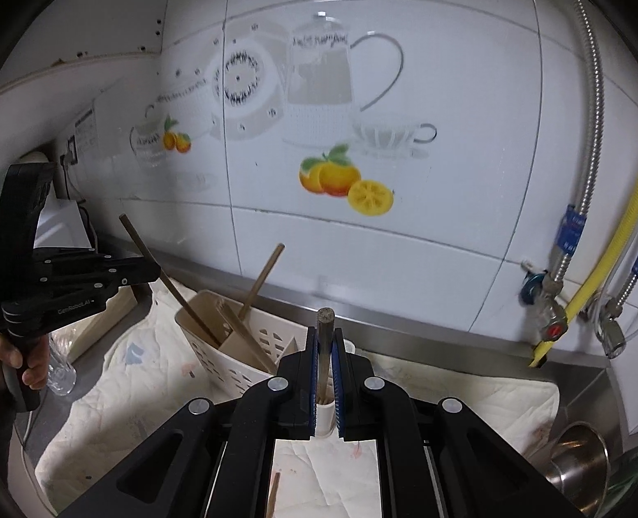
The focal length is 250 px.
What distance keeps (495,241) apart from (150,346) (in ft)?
1.716

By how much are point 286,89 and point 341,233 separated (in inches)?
6.58

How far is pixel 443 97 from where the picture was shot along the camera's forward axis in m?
0.168

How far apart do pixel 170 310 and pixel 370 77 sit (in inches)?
18.63

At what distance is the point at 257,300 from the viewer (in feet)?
1.121

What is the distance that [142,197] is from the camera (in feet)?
1.230

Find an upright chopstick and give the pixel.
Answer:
(324, 346)

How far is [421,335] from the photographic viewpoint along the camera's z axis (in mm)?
278

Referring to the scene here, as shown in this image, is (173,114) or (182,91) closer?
(182,91)

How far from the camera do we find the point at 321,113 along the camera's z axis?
21.6 centimetres

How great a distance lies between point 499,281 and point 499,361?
0.115m

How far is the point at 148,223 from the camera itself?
406 mm

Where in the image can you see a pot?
[577, 465]

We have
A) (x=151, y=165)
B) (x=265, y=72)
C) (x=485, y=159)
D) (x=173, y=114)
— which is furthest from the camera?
(x=151, y=165)

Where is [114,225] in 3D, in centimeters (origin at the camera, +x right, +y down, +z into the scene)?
(-50.1, -8.9, 46.8)

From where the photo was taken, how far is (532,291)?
20.4 cm

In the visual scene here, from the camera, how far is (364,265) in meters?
0.286

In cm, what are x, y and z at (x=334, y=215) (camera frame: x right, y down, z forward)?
(1.6, -4.7, 26.9)

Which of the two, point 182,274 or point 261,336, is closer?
point 261,336
